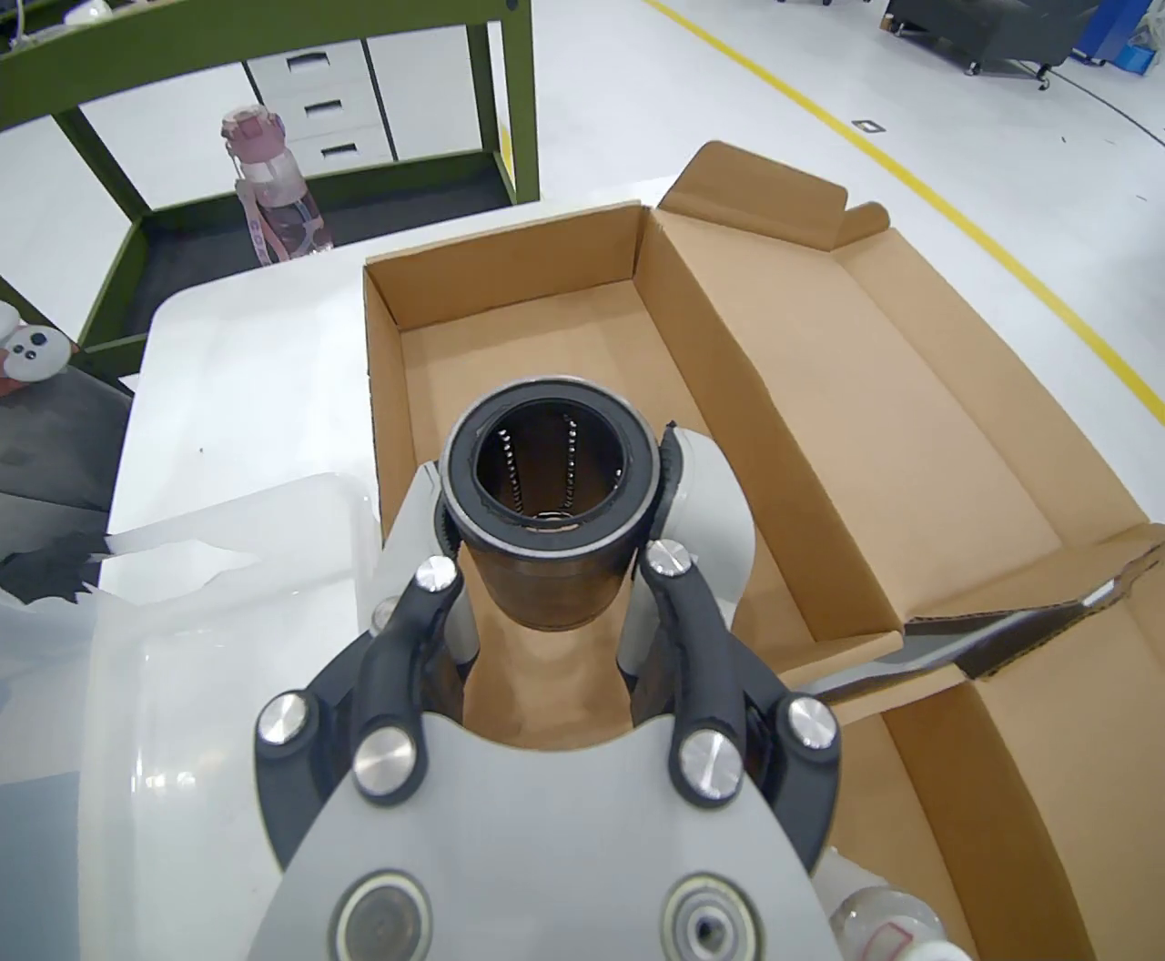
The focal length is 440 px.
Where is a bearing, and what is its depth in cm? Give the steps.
Pixel: (547, 583)
Edges: (466, 545), (657, 449)
Apparent size = √((657 - 466)² + (545 - 449)²) = 214 px
Physical size ≈ 5.2 cm
Distance = focal length · physical size / apparent size = 440 · 5.2 / 214 = 10.7 cm
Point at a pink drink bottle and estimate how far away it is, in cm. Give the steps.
Pixel: (274, 199)
Edges: (235, 192), (301, 174)
Apparent size = √((301 - 235)² + (192 - 174)²) = 68 px
Physical size ≈ 9.8 cm
Distance = focal length · physical size / apparent size = 440 · 9.8 / 68 = 63.4 cm
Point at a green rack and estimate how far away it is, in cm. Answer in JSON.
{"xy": [274, 35], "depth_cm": 35.0}
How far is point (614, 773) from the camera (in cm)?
5.7
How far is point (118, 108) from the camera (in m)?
2.025
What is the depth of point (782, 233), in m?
0.364
